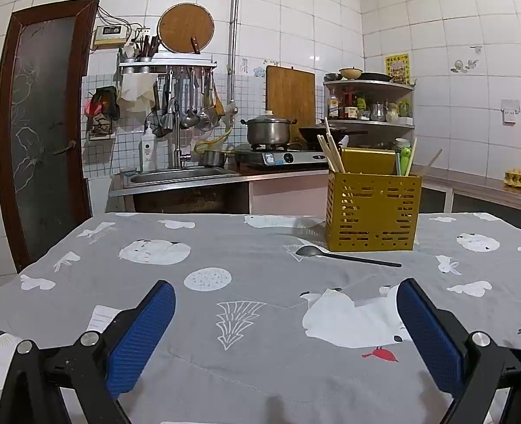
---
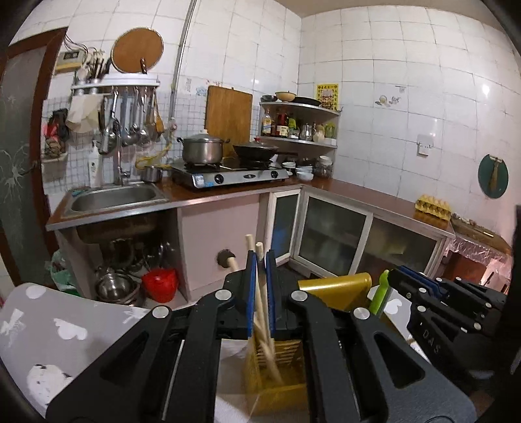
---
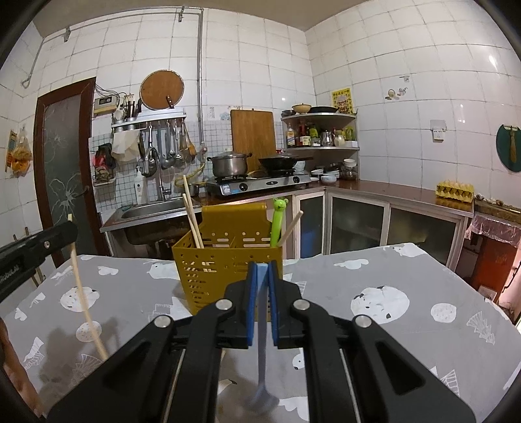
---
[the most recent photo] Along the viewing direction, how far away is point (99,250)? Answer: about 1.2 meters
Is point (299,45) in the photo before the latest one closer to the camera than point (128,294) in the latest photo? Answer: no
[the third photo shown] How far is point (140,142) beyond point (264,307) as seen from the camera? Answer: about 1.1 meters
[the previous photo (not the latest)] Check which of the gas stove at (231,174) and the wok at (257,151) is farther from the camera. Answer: the wok
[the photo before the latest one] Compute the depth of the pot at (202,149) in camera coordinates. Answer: about 1.0 meters
